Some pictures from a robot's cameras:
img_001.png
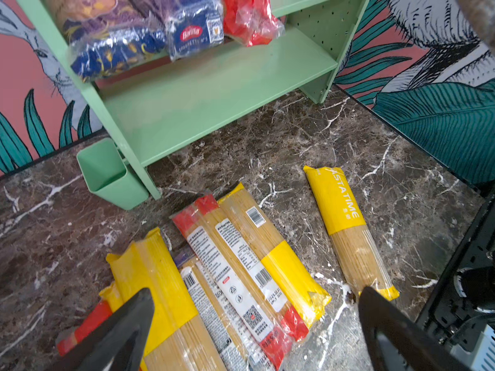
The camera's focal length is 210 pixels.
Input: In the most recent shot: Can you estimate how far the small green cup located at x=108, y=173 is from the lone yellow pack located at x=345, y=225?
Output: 18.5 inches
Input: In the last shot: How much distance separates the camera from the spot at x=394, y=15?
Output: 19.5 inches
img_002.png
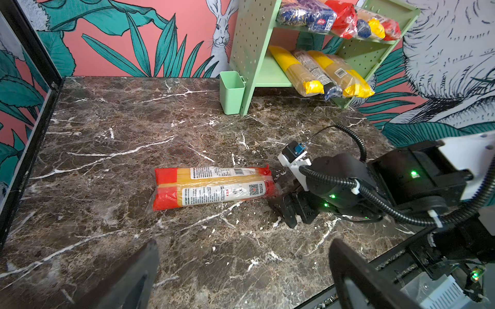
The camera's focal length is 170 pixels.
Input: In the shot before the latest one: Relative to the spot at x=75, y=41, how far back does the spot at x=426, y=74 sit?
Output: 13.0 inches
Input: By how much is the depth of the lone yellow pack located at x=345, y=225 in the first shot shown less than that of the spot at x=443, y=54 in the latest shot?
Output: 7.7 inches
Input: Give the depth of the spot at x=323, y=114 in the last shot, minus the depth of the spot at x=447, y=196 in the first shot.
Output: 9.8 inches
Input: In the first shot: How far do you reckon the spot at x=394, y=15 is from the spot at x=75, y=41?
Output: 26.3 inches
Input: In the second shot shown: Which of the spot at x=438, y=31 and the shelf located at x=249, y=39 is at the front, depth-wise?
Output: the shelf located at x=249, y=39
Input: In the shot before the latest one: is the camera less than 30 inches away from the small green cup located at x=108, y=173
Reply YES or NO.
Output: YES
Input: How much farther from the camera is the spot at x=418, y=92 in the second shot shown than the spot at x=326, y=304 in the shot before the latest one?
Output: 12.4 inches
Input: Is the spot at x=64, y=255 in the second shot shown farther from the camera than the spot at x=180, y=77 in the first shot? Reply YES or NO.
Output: NO
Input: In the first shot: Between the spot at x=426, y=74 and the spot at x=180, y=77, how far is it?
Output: 23.6 inches
